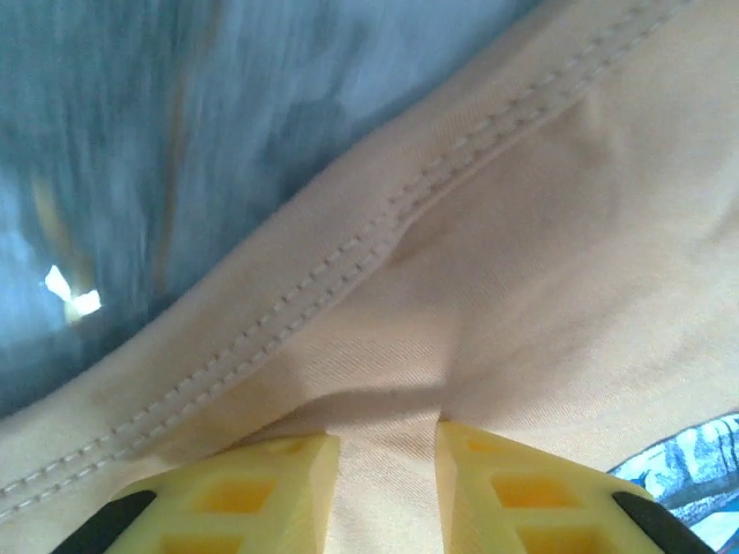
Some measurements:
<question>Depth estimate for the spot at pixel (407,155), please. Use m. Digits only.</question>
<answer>0.061</answer>
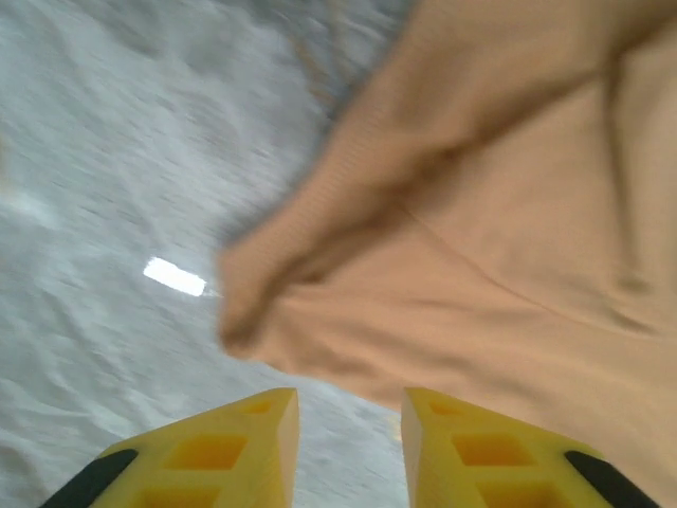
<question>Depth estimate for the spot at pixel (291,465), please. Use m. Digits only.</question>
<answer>0.084</answer>
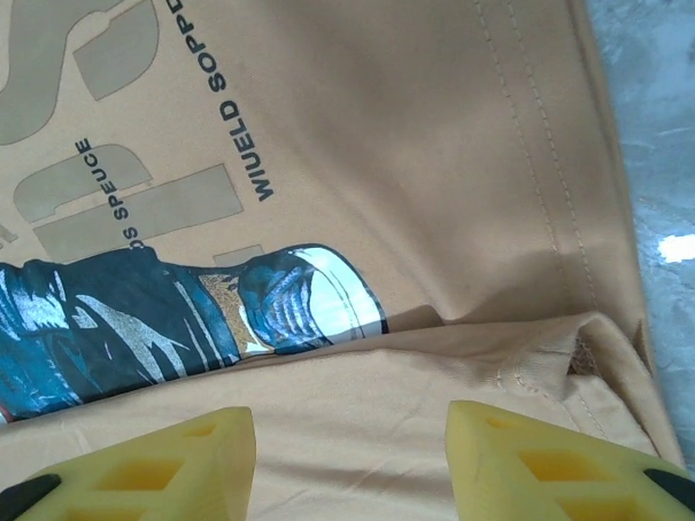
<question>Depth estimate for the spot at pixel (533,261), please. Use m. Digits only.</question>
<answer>0.128</answer>
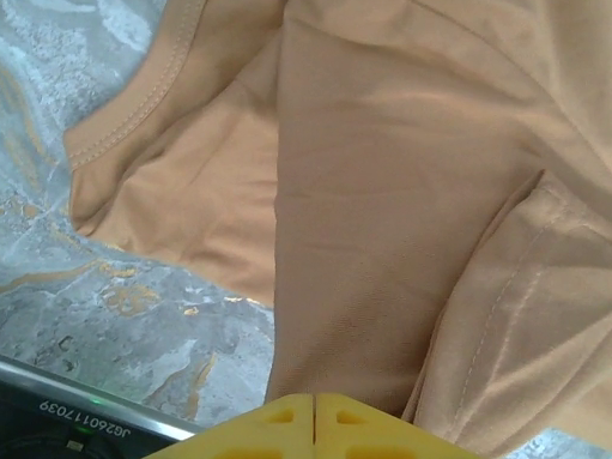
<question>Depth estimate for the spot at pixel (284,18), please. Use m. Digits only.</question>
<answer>0.169</answer>
